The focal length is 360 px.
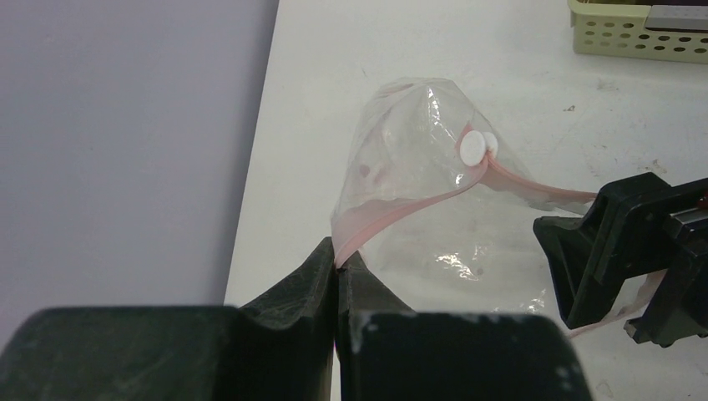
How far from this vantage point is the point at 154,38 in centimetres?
46.1

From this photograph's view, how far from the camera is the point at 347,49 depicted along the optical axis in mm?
547

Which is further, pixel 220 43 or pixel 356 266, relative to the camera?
pixel 220 43

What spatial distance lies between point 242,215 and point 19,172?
0.272m

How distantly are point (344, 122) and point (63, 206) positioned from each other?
1.134 ft

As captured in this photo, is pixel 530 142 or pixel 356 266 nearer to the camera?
pixel 356 266

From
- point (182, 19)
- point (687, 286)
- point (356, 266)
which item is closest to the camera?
point (356, 266)

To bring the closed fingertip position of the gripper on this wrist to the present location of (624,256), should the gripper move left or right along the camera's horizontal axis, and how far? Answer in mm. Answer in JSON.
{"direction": "right", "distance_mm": 124}

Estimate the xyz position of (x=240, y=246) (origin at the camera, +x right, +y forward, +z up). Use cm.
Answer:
(-17.1, 55.3, -6.4)

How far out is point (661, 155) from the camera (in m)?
0.335

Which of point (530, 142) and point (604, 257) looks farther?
point (530, 142)

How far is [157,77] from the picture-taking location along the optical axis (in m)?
0.466

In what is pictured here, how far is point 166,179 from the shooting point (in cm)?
47.9

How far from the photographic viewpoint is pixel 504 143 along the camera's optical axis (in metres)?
0.405

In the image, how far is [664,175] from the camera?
33.0 cm

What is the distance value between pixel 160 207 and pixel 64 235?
0.113 meters

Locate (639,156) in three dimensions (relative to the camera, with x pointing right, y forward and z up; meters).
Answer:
(0.276, 0.343, 0.046)

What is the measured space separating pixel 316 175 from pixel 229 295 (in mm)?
222

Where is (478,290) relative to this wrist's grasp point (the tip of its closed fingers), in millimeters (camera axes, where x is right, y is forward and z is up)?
(138, 229, -73)

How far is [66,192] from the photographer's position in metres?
0.376

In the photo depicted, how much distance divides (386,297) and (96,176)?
436mm

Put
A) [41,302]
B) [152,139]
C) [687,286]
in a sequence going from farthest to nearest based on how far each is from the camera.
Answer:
[152,139]
[41,302]
[687,286]

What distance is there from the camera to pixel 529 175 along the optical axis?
15.08 inches

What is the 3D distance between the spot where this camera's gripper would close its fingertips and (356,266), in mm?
40

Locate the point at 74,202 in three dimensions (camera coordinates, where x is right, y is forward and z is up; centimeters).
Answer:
(-29.8, 38.3, 0.3)

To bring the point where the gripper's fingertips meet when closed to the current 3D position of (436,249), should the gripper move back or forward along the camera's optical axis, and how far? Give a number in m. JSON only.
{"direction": "forward", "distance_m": 0.257}

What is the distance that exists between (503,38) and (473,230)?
241 millimetres
